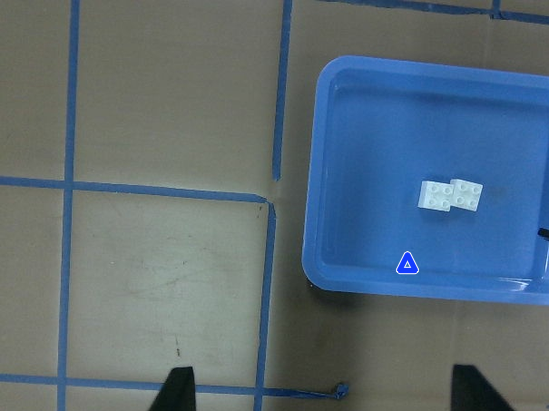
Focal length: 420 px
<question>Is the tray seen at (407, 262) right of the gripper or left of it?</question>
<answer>right</answer>
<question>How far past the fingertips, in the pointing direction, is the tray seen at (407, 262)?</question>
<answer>around 14.1 inches</answer>
